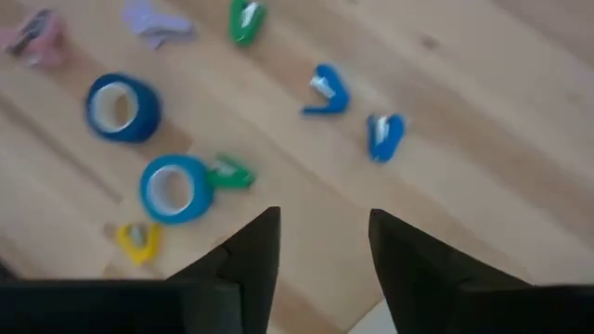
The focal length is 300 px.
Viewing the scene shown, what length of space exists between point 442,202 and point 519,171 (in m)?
0.064

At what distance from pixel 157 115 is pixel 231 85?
7.6cm

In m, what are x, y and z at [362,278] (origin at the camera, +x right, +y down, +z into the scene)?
(0.056, 0.096, 0.263)

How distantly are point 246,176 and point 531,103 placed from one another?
23.8 centimetres

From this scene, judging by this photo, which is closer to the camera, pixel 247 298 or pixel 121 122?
pixel 247 298

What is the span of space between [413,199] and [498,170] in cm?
7.1

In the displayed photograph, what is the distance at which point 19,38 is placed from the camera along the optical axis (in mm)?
300

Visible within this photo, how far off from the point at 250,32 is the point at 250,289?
0.244 meters

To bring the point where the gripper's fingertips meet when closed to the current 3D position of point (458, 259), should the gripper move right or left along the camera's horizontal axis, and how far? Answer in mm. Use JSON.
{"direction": "right", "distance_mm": 26}

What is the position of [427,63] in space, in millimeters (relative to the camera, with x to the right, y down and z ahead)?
(107, -86, 248)

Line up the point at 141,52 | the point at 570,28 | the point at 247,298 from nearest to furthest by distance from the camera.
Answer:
the point at 247,298
the point at 570,28
the point at 141,52

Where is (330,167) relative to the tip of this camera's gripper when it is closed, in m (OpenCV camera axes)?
(0.018, -0.019, 0.155)

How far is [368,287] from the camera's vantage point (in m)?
0.262

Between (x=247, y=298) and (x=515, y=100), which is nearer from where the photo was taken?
(x=247, y=298)

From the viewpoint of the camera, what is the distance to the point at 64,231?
31.0 cm

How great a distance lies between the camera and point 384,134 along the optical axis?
247 mm

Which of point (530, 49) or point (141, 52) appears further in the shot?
point (141, 52)

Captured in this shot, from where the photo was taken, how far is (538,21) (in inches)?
9.22

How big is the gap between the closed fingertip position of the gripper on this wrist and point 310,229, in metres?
0.164

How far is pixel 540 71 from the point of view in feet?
0.772

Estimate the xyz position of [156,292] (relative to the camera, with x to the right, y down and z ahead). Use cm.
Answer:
(-1.7, 1.5, 3.6)

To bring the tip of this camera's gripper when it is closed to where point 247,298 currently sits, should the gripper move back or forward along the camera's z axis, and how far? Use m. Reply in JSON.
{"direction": "back", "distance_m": 0.046}

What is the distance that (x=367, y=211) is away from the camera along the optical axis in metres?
0.260

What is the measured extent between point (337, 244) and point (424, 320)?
0.651ft

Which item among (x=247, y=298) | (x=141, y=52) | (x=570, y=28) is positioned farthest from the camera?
(x=141, y=52)

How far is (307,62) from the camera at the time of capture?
26.4 cm

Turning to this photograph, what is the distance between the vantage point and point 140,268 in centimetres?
29.7
